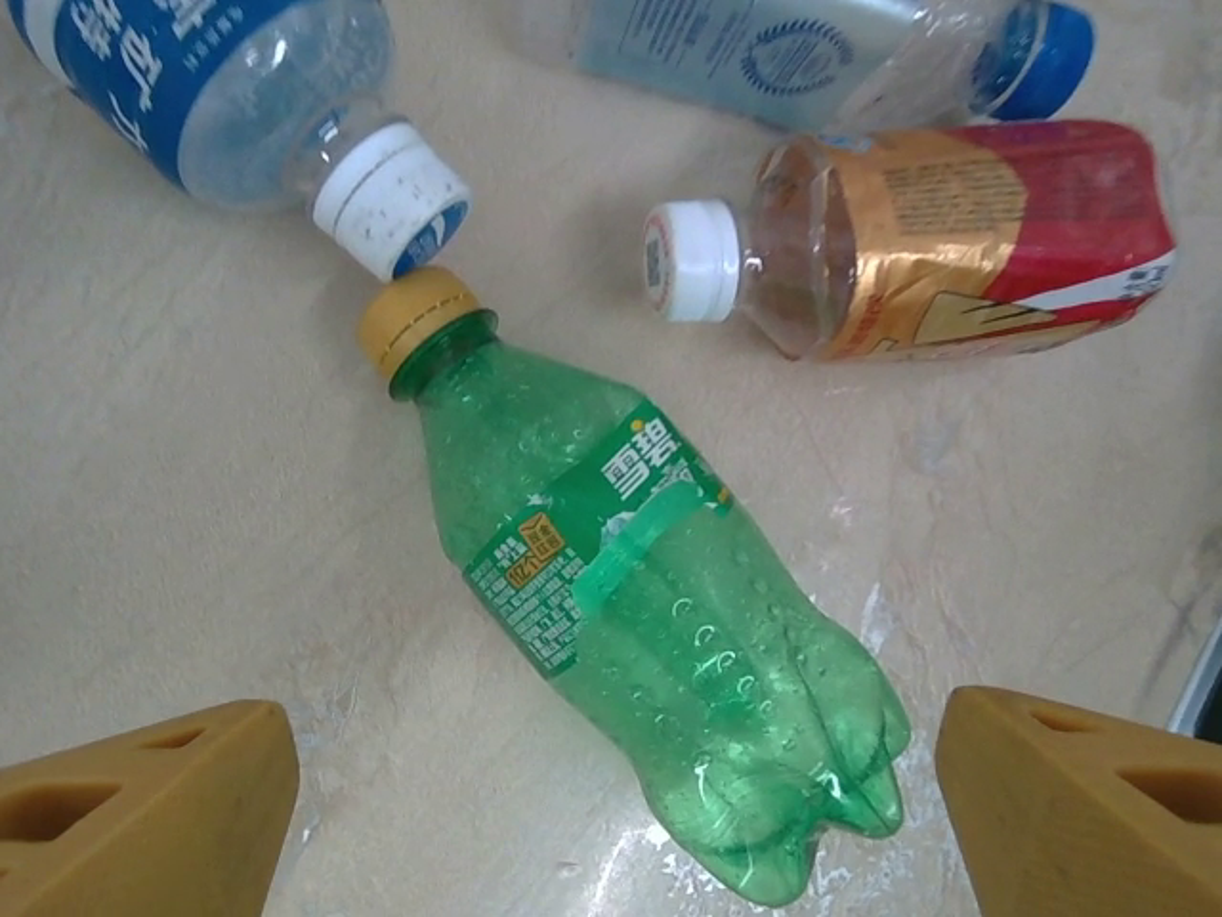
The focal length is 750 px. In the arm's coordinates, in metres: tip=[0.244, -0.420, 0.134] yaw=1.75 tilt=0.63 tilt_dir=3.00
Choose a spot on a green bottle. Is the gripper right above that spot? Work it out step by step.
Green bottle: pixel (659, 633)
Spot straight below the gripper: (539, 658)
Error right in the image ~ 0.023 m
Error up in the image ~ 0.006 m
Image right, in the arm's axes = (cos(yaw), sin(yaw)) = (cos(1.75), sin(1.75)) = (-0.178, 0.984)
Image up, in the arm's axes = (-sin(yaw), cos(yaw)) = (-0.984, -0.178)
Move = error right * image right + error up * image up = 0.023 * (-0.178, 0.984) + 0.006 * (-0.984, -0.178) = (-0.010, 0.022) m
New position = tip + move = (0.244, -0.420) + (-0.010, 0.022) = (0.234, -0.398) m
Length of the move = sqrt((-0.010)**2 + 0.022**2) = 0.024 m
Lined up (within 0.02 m)? 0.024 >= 0.02, so no
